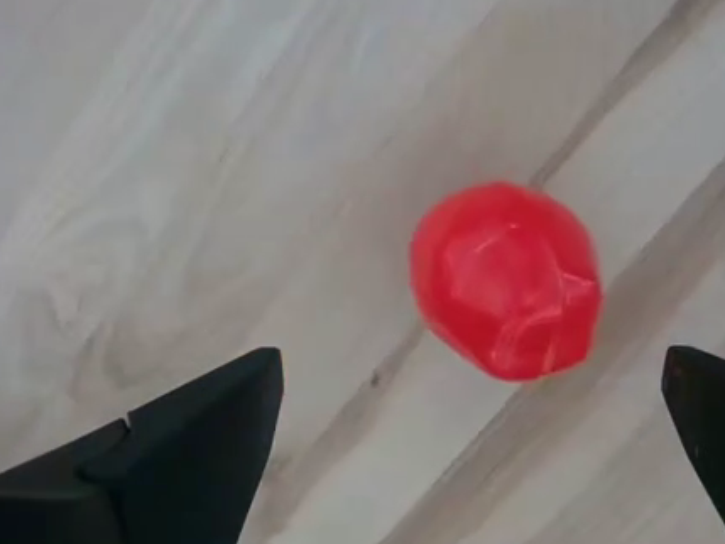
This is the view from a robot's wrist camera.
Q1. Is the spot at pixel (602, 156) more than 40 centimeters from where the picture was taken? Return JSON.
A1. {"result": false}

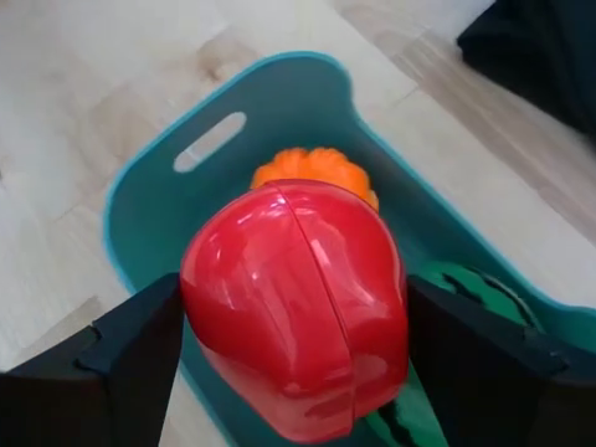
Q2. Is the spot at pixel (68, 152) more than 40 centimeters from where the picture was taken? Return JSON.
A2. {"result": false}

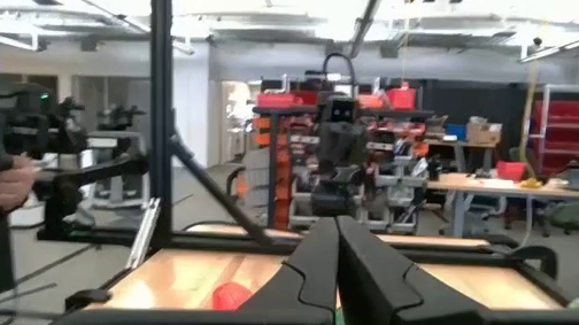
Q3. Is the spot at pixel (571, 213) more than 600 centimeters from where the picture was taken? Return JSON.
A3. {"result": false}

